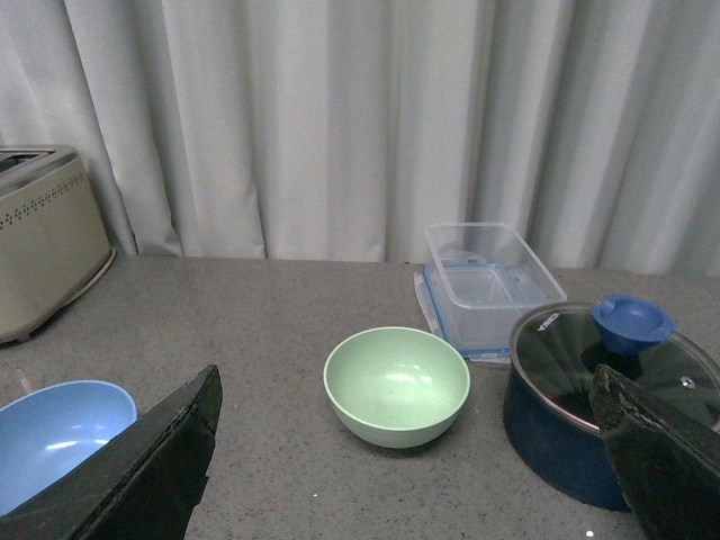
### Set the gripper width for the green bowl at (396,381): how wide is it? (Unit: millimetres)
Approx. 128 millimetres

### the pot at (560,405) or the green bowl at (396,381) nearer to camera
The pot

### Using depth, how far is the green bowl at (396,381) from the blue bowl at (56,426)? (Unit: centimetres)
Approx. 31.6 centimetres

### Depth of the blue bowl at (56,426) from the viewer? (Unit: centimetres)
Approx. 39.7 centimetres

